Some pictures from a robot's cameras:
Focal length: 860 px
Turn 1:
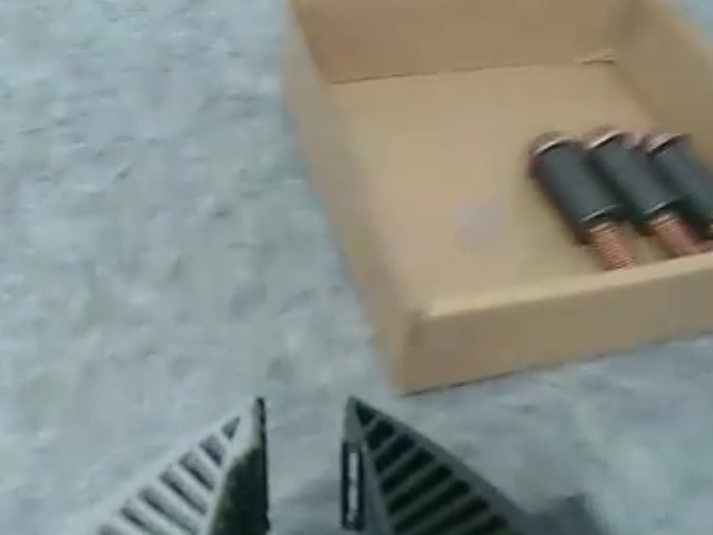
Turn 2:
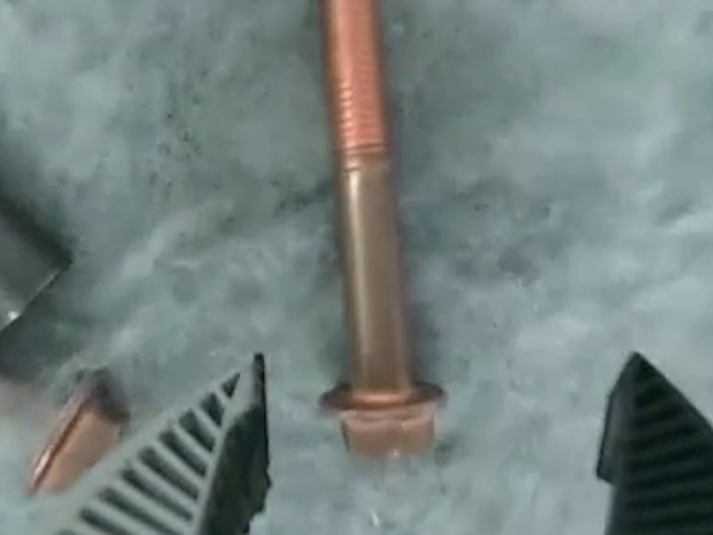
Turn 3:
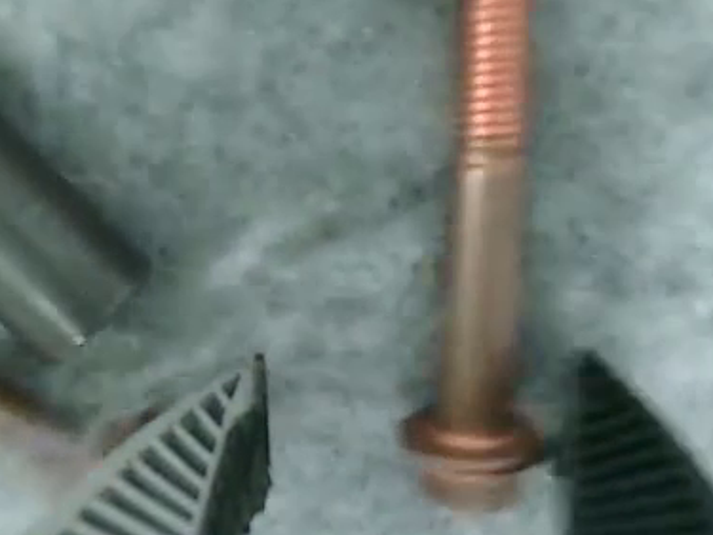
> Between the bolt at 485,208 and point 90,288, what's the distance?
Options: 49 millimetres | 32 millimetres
49 millimetres
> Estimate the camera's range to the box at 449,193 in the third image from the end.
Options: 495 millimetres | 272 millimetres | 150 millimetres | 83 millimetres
272 millimetres
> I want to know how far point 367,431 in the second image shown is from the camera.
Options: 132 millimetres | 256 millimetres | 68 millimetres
132 millimetres
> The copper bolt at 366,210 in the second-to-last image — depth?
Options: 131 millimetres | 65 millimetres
131 millimetres
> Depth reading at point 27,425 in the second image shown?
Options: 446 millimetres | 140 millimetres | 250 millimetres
140 millimetres
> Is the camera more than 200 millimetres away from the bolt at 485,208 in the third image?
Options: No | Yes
No
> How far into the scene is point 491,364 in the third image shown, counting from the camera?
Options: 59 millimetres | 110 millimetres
110 millimetres
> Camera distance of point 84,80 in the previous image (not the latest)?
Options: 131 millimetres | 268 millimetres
131 millimetres
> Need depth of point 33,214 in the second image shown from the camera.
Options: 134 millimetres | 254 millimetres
134 millimetres
